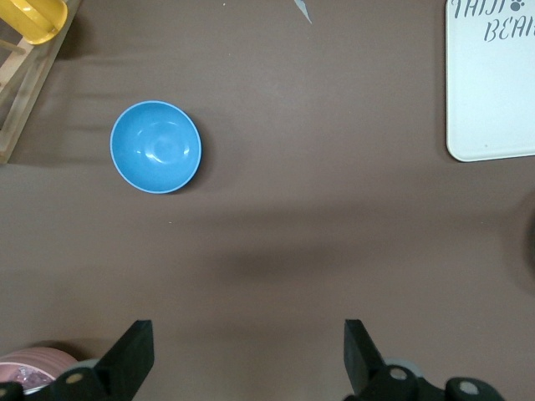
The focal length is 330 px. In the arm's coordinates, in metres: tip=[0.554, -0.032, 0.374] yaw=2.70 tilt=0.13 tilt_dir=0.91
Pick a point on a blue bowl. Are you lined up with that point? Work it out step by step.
Blue bowl: pixel (156, 148)
Spot straight below the gripper: (270, 193)
Error right in the picture ≈ -0.178 m
Error up in the picture ≈ 0.080 m
Picture right, in the arm's axes = (cos(yaw), sin(yaw)) = (cos(2.70), sin(2.70)) = (-0.904, 0.427)
Picture up, in the arm's axes = (-sin(yaw), cos(yaw)) = (-0.427, -0.904)
Move = error right × picture right + error up × picture up = -0.178 × (-0.904, 0.427) + 0.080 × (-0.427, -0.904) = (0.127, -0.148) m
New position = tip + move = (0.554, -0.032) + (0.127, -0.148) = (0.681, -0.180) m
Distance to move = √(0.127² + (-0.148)²) = 0.195 m
Lined up (within 0.02 m)? 0.195 ≥ 0.02, so no
